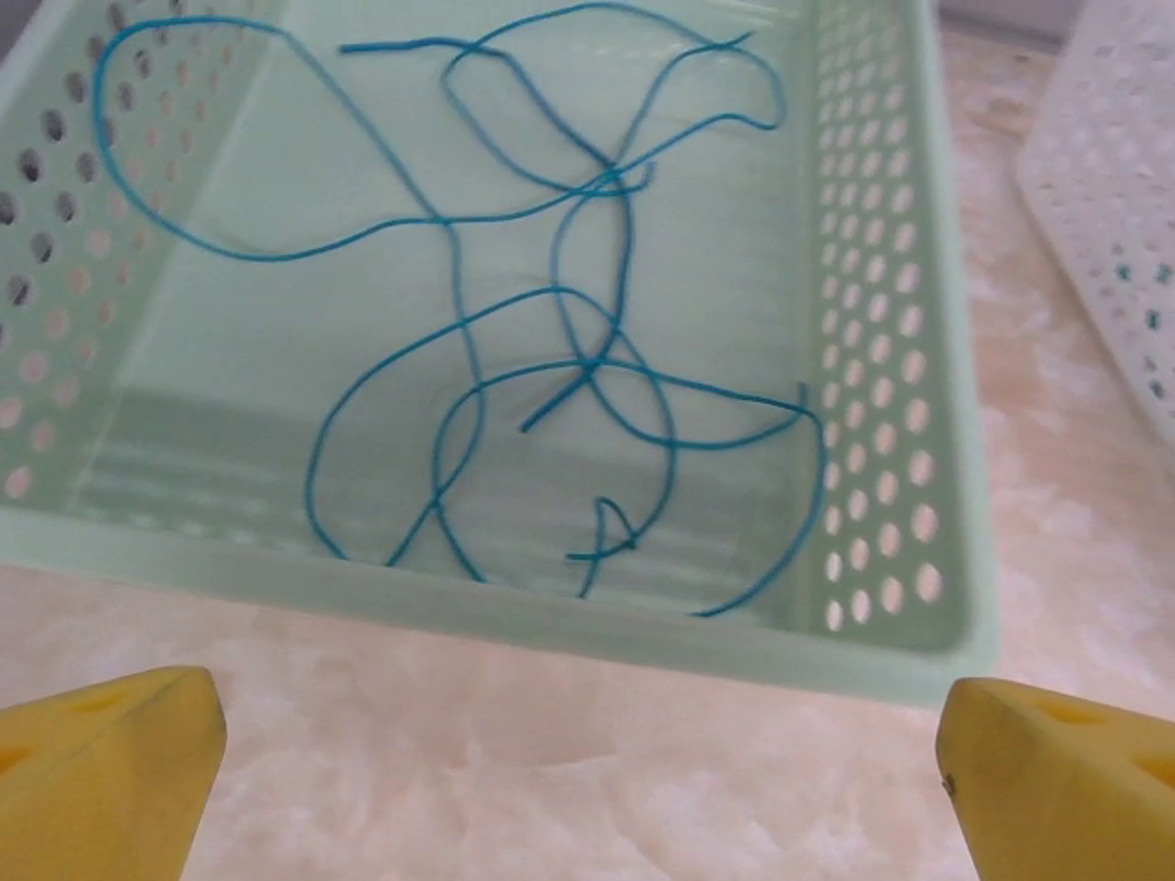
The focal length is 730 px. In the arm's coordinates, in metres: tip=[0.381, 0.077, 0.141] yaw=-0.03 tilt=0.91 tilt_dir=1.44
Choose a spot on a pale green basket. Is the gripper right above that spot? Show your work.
Pale green basket: pixel (551, 615)
Spot straight below the gripper: (522, 756)
Offset right in the picture ~ -0.001 m
Offset up in the picture ~ 0.022 m
Picture right, in the arm's axes = (cos(yaw), sin(yaw)) = (cos(-0.03), sin(-0.03)) = (1.000, -0.030)
Picture up, in the arm's axes = (-sin(yaw), cos(yaw)) = (0.030, 1.000)
Move = offset right * picture right + offset up * picture up = -0.001 * (1.000, -0.030) + 0.022 * (0.030, 1.000) = (0.000, 0.022) m
New position = tip + move = (0.381, 0.077) + (0.000, 0.022) = (0.381, 0.099) m
Length of the move = sqrt(0.000**2 + 0.022**2) = 0.022 m
Lined up (within 0.02 m)? 0.022 >= 0.02, so no
